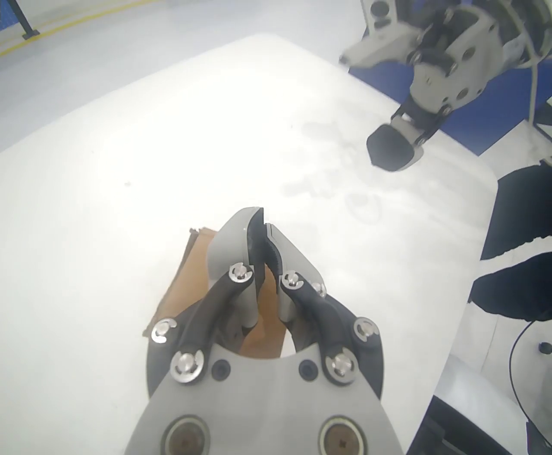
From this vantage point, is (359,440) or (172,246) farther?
(172,246)

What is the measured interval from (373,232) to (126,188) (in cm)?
32.0

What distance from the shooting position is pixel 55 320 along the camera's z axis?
0.184 m

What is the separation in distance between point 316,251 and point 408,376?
0.514 ft

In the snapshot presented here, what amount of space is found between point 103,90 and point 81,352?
1.801 meters

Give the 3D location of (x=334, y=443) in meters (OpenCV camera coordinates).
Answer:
(0.016, 0.052, 0.046)

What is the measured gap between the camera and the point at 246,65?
396 mm

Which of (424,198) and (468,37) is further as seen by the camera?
(424,198)

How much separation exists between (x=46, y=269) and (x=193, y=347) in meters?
0.256

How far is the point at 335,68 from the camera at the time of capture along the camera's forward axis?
0.428 m

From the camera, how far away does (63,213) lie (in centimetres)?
22.8

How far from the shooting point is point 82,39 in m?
1.549

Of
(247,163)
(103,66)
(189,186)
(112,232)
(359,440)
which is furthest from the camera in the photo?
(103,66)

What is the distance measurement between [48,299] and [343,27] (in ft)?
10.155

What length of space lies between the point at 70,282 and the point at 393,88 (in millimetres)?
710

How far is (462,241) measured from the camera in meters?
0.278

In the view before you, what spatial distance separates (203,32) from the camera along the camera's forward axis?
1.741m

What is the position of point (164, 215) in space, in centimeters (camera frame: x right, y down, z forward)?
(-12.4, -1.4, 24.3)

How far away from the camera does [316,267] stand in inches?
9.36

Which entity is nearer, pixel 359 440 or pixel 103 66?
pixel 359 440

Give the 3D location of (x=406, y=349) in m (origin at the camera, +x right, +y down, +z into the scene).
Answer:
(0.147, 0.130, 0.210)

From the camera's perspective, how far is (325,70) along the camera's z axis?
421 millimetres

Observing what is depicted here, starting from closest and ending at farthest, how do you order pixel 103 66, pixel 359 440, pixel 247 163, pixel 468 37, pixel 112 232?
pixel 359 440 → pixel 468 37 → pixel 112 232 → pixel 247 163 → pixel 103 66
